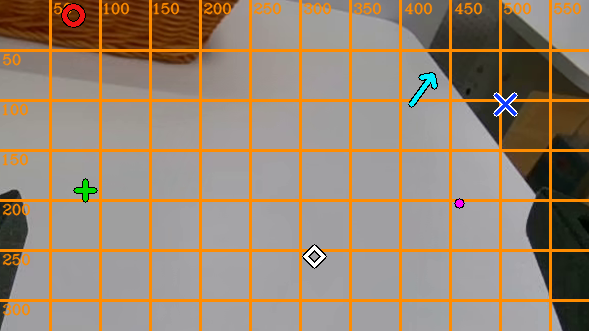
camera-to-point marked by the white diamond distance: 33.9 cm
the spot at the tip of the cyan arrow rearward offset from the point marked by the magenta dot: 16.0 cm
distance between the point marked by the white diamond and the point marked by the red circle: 22.5 cm
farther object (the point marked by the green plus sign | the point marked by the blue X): The point marked by the blue X
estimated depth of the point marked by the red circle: 42.3 cm
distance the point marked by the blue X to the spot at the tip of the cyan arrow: 48.5 cm
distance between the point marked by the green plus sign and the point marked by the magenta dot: 22.9 cm
